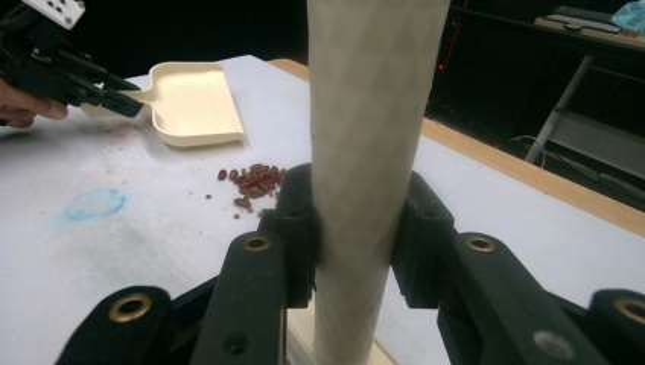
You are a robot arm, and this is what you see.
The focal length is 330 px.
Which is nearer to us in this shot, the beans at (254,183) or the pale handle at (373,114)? the pale handle
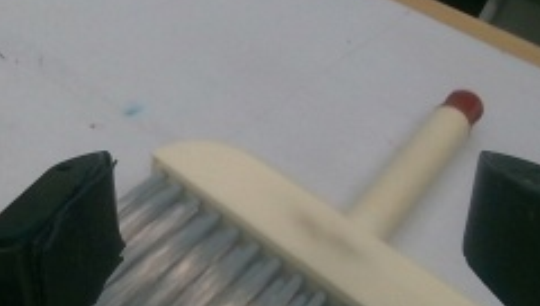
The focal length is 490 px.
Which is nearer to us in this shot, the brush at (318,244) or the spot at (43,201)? the spot at (43,201)
